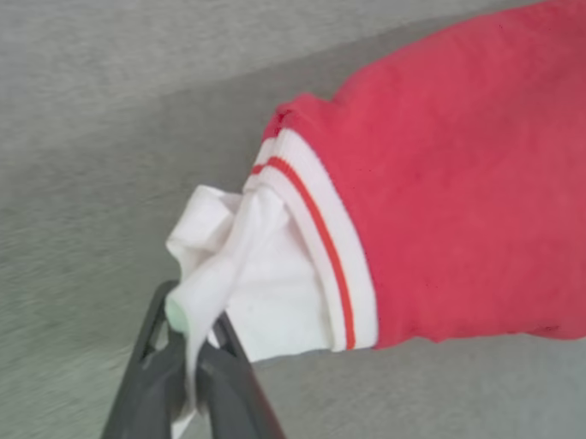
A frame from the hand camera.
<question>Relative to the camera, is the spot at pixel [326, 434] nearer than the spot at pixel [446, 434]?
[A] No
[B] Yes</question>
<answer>B</answer>
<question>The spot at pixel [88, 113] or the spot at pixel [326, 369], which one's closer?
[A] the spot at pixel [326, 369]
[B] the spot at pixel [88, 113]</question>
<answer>B</answer>
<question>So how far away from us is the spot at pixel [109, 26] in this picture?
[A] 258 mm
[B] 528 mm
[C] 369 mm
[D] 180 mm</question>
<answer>D</answer>
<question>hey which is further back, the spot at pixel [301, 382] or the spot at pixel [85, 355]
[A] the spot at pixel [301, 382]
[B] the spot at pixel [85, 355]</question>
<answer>A</answer>
